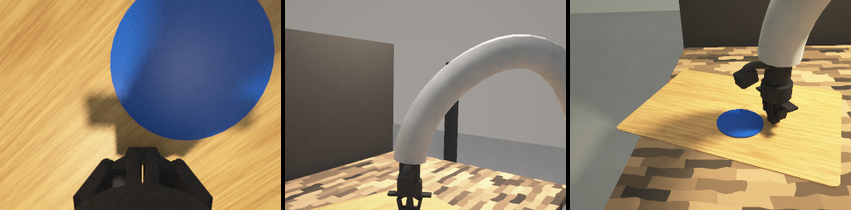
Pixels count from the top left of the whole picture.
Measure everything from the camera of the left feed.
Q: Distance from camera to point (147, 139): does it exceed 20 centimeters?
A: nope
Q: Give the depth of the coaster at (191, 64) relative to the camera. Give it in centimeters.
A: approx. 10.1 centimeters
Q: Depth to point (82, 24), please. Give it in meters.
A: approx. 0.101 meters
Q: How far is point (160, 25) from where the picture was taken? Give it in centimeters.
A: approx. 9.6 centimeters
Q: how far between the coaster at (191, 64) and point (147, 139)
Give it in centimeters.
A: approx. 5.9 centimeters
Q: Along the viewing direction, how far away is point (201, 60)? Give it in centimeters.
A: approx. 10.1 centimeters
